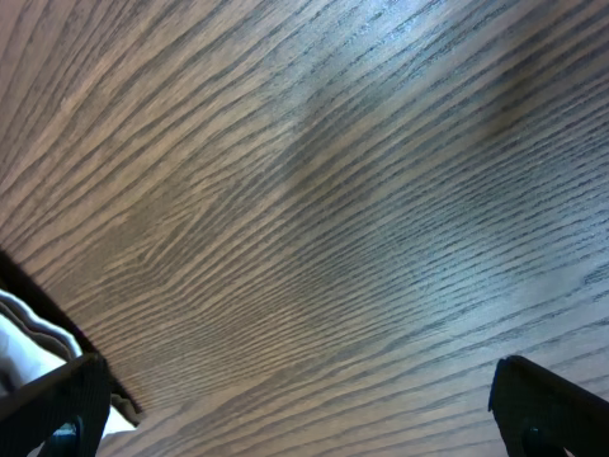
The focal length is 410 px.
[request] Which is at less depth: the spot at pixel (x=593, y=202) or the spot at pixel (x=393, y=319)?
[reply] The spot at pixel (x=593, y=202).
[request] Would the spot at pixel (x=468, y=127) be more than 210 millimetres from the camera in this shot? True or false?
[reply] False.
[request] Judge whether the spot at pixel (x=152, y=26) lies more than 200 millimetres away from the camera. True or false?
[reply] False.
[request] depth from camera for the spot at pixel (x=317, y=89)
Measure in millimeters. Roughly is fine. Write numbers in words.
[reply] One hundred forty millimetres.
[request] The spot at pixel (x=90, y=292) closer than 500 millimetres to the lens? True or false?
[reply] True.
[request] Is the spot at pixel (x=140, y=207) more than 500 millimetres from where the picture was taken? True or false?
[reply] False.
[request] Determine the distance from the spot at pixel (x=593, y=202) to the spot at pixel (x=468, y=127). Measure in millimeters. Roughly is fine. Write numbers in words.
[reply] Forty-six millimetres.
